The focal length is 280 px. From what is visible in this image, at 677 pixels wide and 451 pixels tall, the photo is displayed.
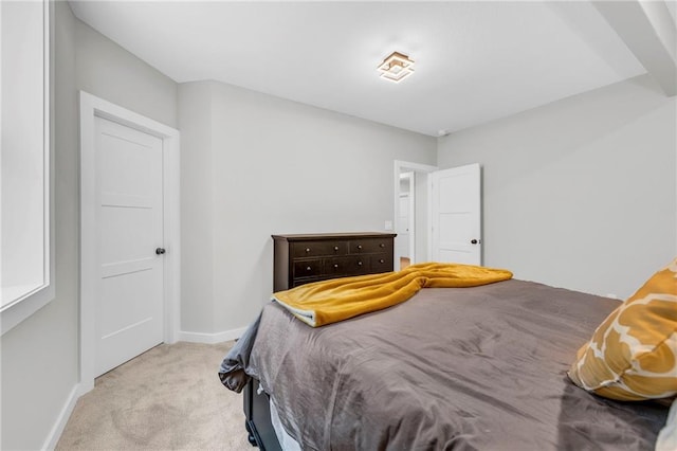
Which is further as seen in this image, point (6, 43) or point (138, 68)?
point (138, 68)

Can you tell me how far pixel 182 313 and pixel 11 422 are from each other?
162 centimetres

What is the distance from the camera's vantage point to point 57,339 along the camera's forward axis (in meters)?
1.65

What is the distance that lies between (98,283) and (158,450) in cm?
131

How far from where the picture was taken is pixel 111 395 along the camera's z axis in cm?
191

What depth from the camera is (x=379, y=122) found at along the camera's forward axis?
400 cm

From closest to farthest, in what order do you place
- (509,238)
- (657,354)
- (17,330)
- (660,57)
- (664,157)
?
(657,354), (17,330), (660,57), (664,157), (509,238)

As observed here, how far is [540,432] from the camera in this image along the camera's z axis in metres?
0.61

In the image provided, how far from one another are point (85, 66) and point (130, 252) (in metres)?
1.44

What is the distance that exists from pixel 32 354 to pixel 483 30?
334 centimetres

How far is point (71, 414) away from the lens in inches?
68.3

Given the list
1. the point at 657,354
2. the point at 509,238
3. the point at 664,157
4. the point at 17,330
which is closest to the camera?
the point at 657,354

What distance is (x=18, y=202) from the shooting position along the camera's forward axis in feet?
4.60

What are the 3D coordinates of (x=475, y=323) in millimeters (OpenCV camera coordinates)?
(607, 434, 1244)

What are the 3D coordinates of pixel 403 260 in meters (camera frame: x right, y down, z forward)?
(1.82, 0.99, 7.84)

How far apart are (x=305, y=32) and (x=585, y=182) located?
324cm

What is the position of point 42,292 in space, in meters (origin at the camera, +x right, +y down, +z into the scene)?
(-1.49, 0.34, 1.41)

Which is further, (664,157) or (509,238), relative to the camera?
(509,238)

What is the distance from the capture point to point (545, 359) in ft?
3.03

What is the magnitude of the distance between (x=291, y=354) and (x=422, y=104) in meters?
3.18

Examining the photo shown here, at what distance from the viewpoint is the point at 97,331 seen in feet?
6.94

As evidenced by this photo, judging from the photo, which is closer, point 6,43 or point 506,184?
point 6,43

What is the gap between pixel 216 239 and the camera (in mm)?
2781
